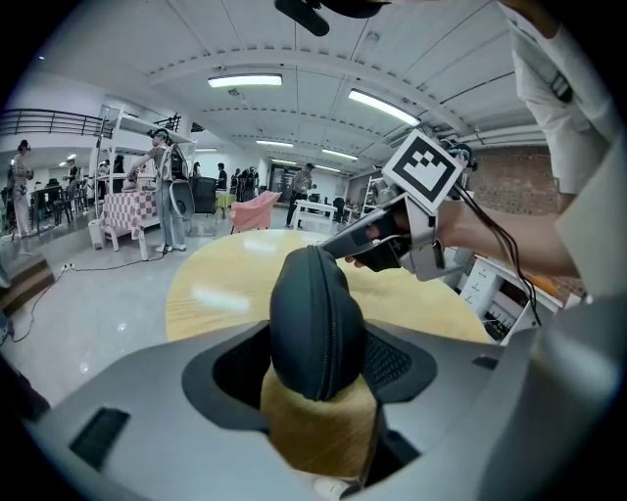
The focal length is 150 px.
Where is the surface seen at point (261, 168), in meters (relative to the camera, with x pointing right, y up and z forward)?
(-1.896, 2.962, 4.888)

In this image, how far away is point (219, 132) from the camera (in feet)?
11.869

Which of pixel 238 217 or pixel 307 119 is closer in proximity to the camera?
pixel 238 217

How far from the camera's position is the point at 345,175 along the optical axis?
5.176m

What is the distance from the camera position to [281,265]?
0.277 meters

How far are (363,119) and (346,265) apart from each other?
12.680 feet

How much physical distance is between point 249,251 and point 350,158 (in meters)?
5.230

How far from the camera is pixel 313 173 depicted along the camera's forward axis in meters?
5.160

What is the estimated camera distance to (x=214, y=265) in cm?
22.0

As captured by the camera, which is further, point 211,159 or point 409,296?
point 211,159

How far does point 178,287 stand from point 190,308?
4.6 cm

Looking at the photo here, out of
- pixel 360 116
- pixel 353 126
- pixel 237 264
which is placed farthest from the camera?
pixel 353 126

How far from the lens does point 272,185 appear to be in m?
5.368

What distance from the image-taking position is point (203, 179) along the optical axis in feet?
6.091

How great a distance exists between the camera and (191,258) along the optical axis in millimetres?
215

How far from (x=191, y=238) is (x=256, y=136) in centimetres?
453.0

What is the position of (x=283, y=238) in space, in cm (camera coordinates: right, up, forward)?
(-8.6, 3.2, 42.9)

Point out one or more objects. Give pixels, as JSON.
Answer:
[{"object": "case", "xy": [316, 322]}]
